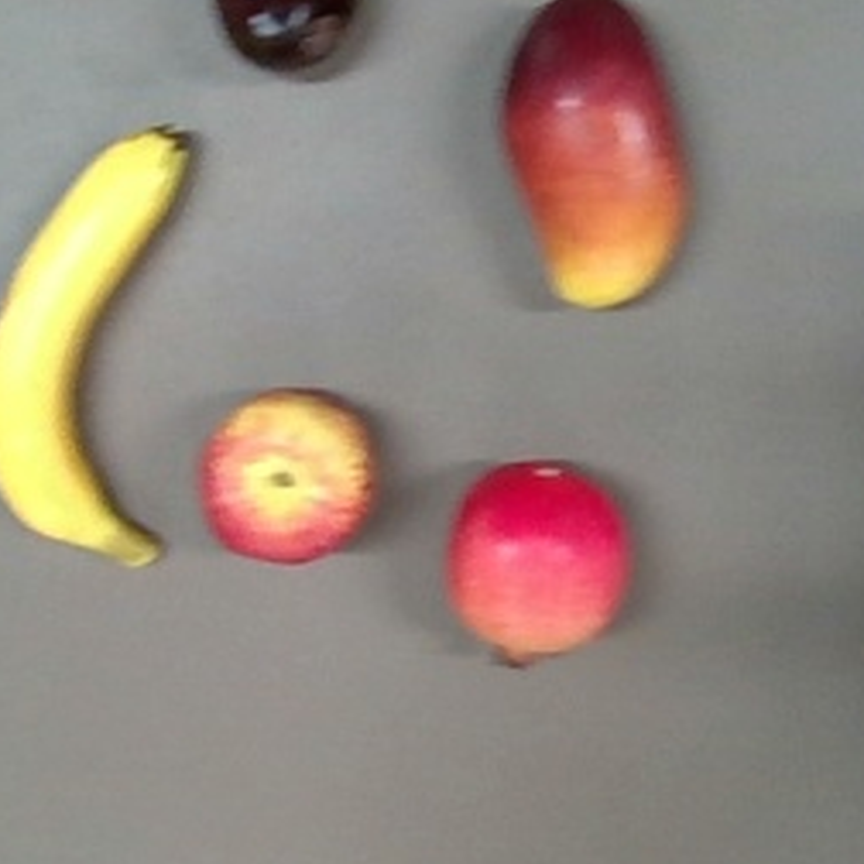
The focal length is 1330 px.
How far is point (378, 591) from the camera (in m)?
0.612
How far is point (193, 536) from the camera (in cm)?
61.7
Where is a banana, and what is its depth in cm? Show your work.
Pixel: (63, 348)
Edges: (62, 541), (93, 158)
Apparent span = √((93 − 62)² + (541 − 158)²) = 384 px
Physical span ≈ 16.6 cm
Depth = focal length × physical span / apparent span = 1330 × 16.6 / 384 = 57.5 cm
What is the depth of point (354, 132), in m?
0.572
